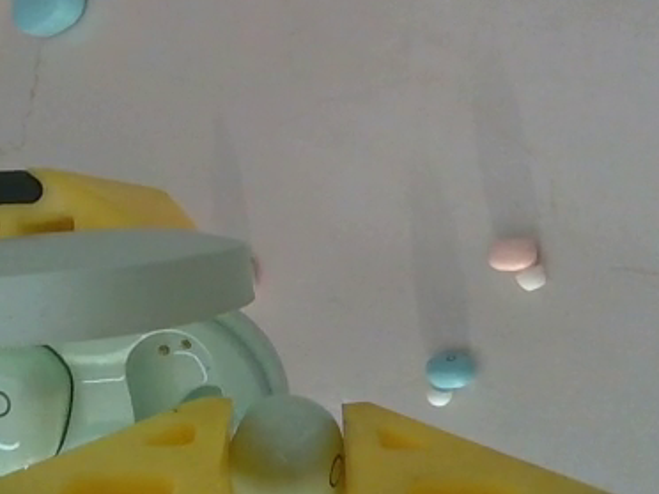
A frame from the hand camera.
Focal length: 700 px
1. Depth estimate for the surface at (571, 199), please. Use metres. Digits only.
0.308
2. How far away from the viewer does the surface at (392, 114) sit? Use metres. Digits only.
0.351
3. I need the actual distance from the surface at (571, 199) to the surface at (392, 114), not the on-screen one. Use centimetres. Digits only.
9.6
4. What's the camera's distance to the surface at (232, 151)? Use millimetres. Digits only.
404
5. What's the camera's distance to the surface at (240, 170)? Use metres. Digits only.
0.402
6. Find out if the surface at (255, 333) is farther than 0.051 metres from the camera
Yes.
